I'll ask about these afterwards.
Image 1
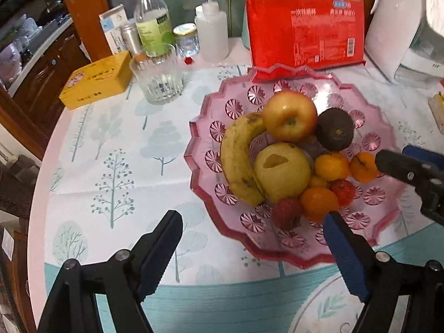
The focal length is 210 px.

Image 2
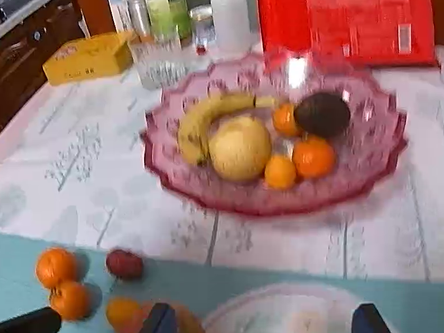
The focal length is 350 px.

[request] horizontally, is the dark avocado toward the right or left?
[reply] Right.
